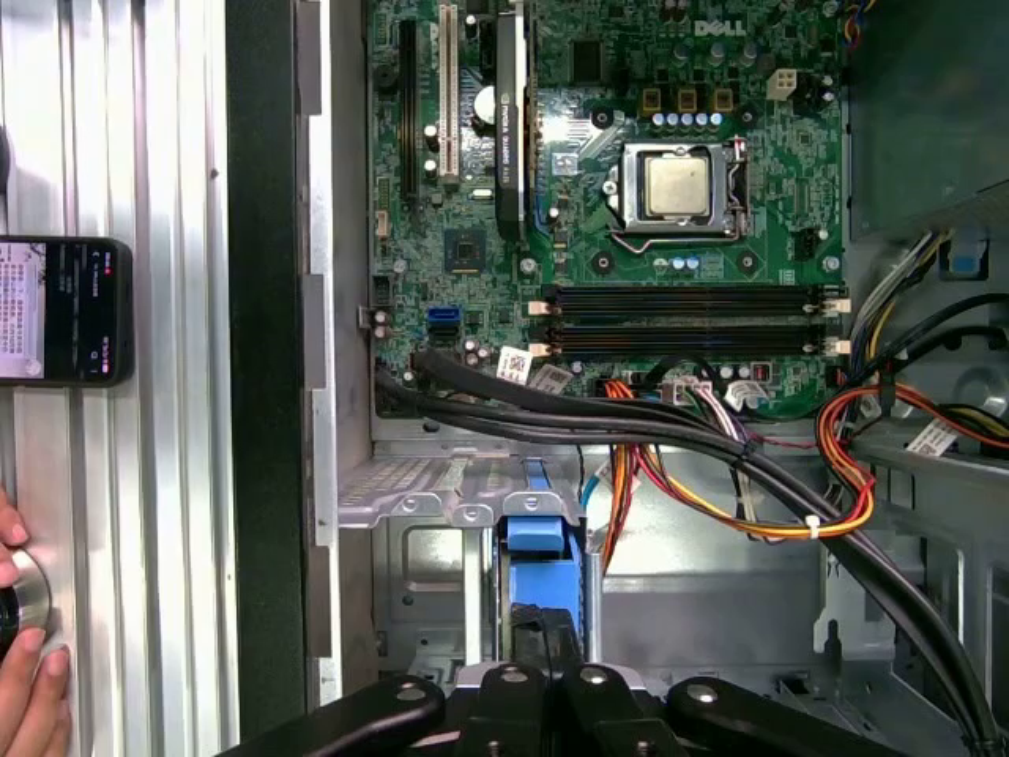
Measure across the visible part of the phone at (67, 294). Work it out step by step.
Physical size: about 7.9 cm
Endpoints: (67, 237), (67, 385)
Apparent size = 385 - 237 = 148 px
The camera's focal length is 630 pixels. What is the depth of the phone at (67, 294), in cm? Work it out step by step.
Depth = focal length * physical size / apparent size = 630 * 7.9 / 148 = 33.6 cm
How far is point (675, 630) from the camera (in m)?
0.34
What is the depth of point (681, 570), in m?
0.34
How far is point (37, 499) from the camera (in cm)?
34.6
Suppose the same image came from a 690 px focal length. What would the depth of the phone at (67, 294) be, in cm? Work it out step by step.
Depth = focal length * physical size / apparent size = 690 * 7.9 / 148 = 36.8 cm
